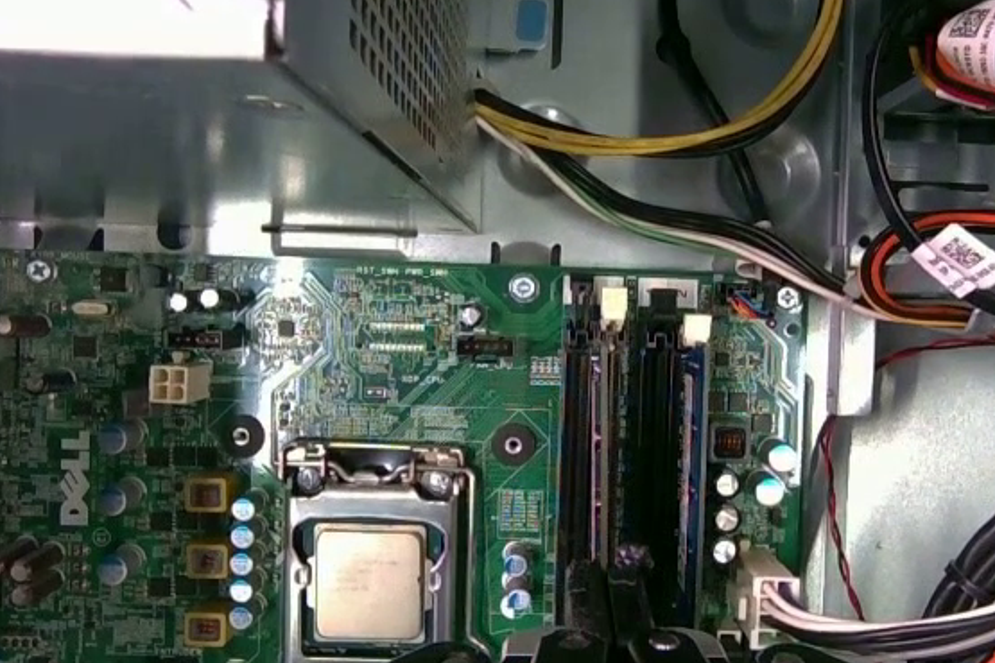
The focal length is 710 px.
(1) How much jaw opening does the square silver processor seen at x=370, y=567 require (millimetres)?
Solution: About 30 millimetres.
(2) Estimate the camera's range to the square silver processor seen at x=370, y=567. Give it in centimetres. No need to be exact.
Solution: It's about 19 centimetres away.
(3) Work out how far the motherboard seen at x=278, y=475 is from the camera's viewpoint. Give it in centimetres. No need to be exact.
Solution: Close to 19 centimetres.
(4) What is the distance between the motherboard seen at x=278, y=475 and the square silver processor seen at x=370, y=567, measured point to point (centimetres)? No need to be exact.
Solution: About 4 centimetres.
